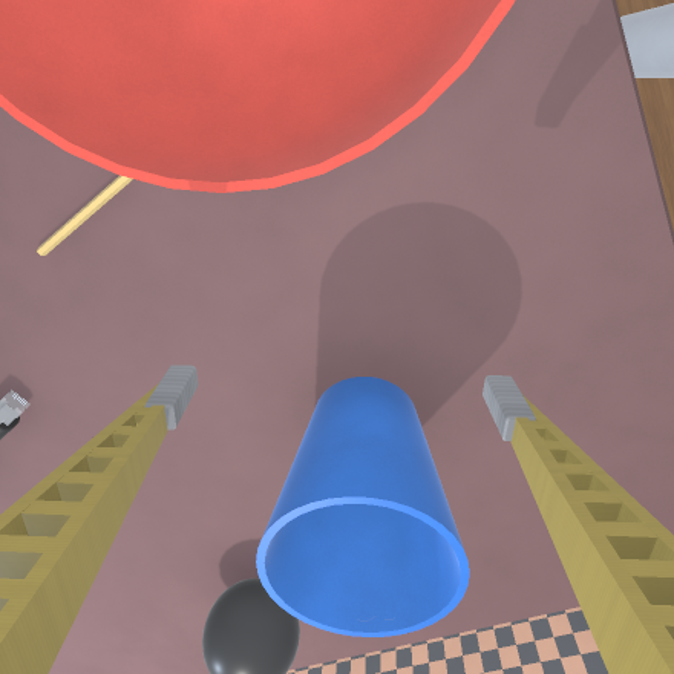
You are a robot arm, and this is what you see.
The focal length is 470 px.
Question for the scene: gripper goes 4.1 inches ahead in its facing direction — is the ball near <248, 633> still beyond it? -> No
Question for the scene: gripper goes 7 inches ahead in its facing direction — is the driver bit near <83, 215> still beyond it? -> No
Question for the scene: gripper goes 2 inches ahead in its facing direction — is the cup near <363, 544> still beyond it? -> No
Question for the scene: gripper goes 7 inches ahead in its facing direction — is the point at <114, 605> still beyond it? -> No
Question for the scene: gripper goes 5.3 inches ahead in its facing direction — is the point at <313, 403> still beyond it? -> No
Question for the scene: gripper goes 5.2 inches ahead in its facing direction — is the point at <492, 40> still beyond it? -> No
